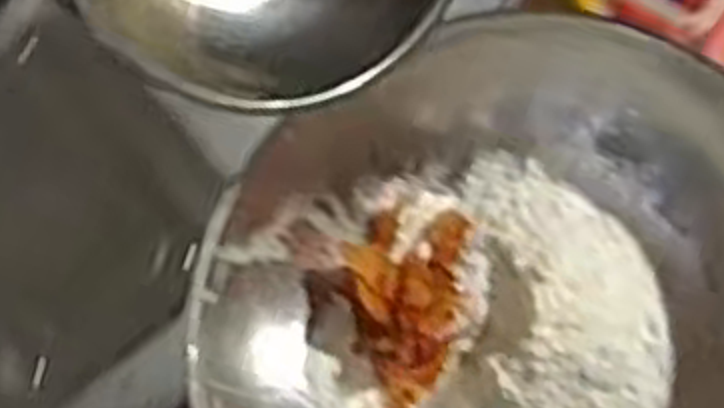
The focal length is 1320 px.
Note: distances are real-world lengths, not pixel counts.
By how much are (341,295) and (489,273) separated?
0.186 feet

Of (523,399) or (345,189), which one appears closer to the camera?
(523,399)

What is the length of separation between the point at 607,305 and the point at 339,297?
9.3 cm

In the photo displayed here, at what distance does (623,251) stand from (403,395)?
0.086 m

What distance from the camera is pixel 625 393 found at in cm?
40.4

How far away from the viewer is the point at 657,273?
424 mm

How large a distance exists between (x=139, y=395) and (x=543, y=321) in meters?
0.520

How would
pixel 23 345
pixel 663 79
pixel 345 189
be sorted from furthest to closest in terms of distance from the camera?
pixel 23 345, pixel 345 189, pixel 663 79

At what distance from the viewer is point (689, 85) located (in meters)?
0.398

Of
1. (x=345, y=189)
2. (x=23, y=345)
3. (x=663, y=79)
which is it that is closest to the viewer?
(x=663, y=79)

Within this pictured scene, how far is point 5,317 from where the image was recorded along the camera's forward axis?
0.842 meters

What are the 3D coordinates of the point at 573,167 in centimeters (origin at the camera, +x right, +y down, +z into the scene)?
(7.1, -1.2, 44.1)

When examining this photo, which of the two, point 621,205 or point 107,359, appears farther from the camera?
point 107,359

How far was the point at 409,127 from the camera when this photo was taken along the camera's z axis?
440 millimetres

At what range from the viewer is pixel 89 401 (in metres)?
0.855

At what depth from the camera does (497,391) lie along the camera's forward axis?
1.331ft

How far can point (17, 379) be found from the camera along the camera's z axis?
83.9 cm

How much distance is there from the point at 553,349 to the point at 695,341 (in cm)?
5.1

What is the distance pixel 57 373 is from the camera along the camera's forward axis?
0.849 meters

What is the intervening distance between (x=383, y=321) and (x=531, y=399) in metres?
0.055

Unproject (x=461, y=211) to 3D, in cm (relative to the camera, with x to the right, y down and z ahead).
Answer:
(3.3, 0.2, 44.5)

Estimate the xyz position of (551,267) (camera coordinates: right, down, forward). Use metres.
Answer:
(0.058, 0.019, 0.402)
